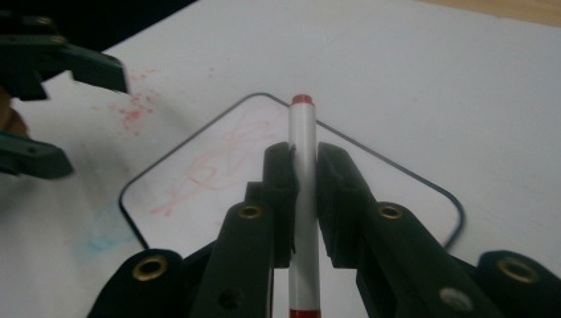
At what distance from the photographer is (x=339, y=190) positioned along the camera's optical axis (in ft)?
0.252

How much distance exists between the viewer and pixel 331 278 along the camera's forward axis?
16.0 centimetres

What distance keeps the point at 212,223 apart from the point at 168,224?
33mm

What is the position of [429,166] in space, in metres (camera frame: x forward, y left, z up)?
(0.197, -0.103, -0.005)

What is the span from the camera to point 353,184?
0.078 metres

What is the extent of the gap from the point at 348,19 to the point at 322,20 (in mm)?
32

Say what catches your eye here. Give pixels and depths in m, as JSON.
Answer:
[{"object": "red cap", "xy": [302, 100], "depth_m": 0.111}]

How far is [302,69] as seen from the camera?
0.295 metres

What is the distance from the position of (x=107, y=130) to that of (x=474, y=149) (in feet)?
1.069

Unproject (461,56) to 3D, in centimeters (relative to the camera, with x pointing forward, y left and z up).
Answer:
(26.3, -16.7, 9.4)

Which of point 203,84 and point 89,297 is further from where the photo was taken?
point 203,84

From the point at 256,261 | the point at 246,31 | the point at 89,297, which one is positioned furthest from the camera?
the point at 246,31

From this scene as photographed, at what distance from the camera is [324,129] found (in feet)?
0.759

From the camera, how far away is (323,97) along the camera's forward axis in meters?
0.262

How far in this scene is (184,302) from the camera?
0.194ft

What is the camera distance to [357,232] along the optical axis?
77mm
